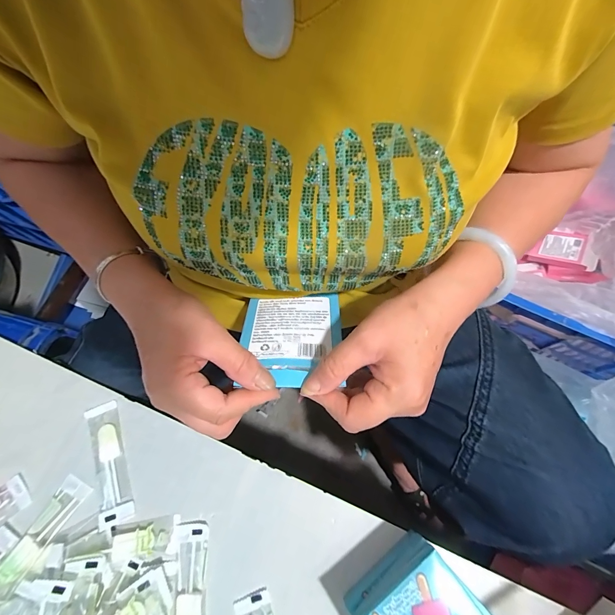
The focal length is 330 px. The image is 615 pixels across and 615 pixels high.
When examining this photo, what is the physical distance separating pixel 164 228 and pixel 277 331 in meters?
0.12

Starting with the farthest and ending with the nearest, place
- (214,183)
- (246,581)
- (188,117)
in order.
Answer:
(246,581)
(214,183)
(188,117)

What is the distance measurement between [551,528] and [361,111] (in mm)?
330

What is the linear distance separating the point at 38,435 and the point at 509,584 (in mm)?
480

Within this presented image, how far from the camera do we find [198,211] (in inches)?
8.05

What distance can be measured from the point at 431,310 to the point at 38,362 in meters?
0.43

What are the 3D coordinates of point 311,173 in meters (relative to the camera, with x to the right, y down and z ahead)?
(0.003, -0.078, 0.195)

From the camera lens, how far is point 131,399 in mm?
363

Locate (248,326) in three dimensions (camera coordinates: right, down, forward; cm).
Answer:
(-5.0, 1.6, 28.3)

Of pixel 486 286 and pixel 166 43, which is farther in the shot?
pixel 486 286

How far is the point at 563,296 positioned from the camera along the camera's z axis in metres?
0.54

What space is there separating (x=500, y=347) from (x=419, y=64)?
10.90 inches

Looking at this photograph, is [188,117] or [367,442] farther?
[367,442]

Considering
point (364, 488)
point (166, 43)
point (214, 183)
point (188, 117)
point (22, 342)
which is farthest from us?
point (364, 488)

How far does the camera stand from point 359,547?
0.31 meters

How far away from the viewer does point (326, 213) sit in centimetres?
21.0

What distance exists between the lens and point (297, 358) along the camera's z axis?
253 millimetres

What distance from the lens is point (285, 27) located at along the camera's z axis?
143 millimetres

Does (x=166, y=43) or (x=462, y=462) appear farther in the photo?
(x=462, y=462)

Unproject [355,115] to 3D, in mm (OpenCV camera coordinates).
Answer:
(25, -101, 176)

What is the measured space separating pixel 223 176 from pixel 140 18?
0.246ft

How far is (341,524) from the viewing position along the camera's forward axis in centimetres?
31.8

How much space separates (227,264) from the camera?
23.0 cm
